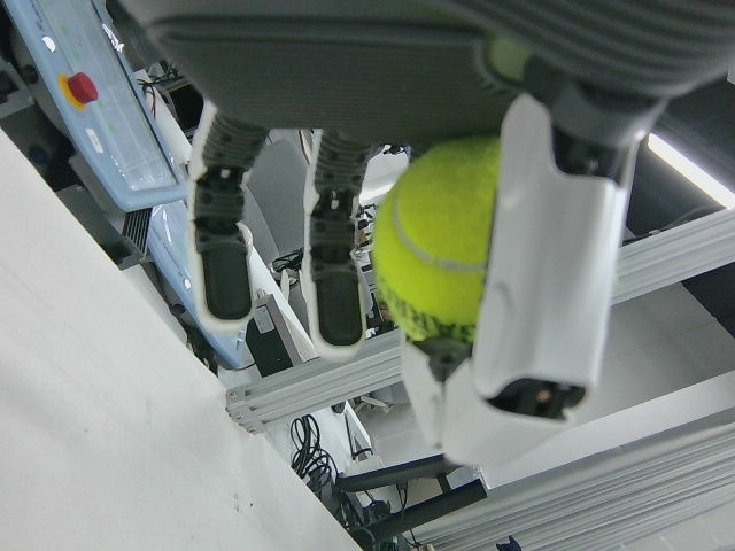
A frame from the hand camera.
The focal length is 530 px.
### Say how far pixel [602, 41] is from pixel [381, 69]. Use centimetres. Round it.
roughly 4 cm

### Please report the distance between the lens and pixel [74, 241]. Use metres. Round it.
roughly 0.57 m

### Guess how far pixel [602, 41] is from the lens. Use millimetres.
roughly 62 mm

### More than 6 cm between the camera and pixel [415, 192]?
yes

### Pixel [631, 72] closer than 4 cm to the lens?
no

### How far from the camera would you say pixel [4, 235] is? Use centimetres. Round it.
roughly 47 cm

